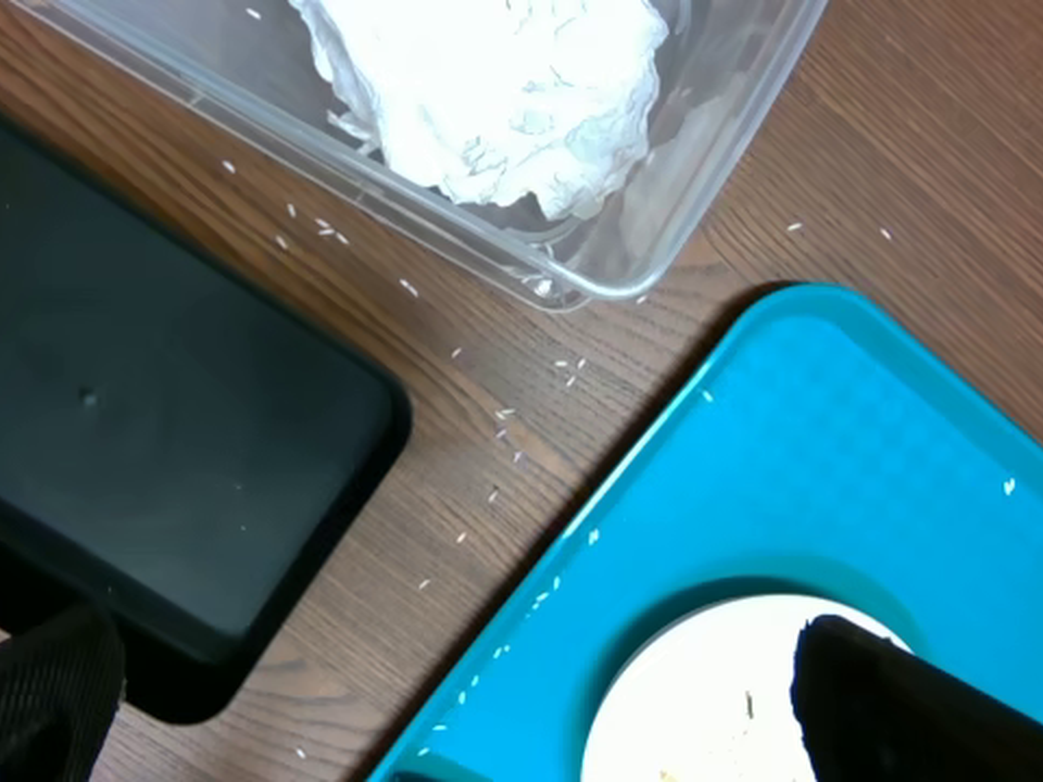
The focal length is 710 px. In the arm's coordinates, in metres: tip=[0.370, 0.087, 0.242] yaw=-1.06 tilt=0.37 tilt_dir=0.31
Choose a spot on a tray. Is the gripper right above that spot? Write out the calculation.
Tray: pixel (833, 478)
Going straight down, the gripper lands at: (418, 415)
Offset right in the picture ~ 0.209 m
Offset up in the picture ~ -0.032 m
Picture right, in the arm's axes = (cos(yaw), sin(yaw)) = (cos(-1.06), sin(-1.06)) = (0.489, -0.872)
Picture up, in the arm's axes = (-sin(yaw), cos(yaw)) = (0.872, 0.489)
Move = offset right * picture right + offset up * picture up = 0.209 * (0.489, -0.872) + (-0.032) * (0.872, 0.489) = (0.074, -0.198) m
Goal = tip + move = (0.370, 0.087) + (0.074, -0.198) = (0.444, -0.111) m
Distance to move = sqrt(0.074**2 + (-0.198)**2) = 0.211 m
Lined up (within 0.02 m)? 0.211 >= 0.02, so no
